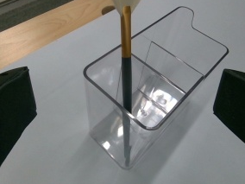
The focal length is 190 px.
- Which is closer to where the photo was taken from, the spot at 103,44 or the brush near 126,61?
- Looks like the brush near 126,61.
- Tell me the distance between the camera and the spot at 130,98. [cm]
- The spot at 130,98 sits about 15.4 centimetres away.
- How much extra depth does the spot at 167,53 have over the spot at 136,36? [cm]
- I'd say 2.4 centimetres.
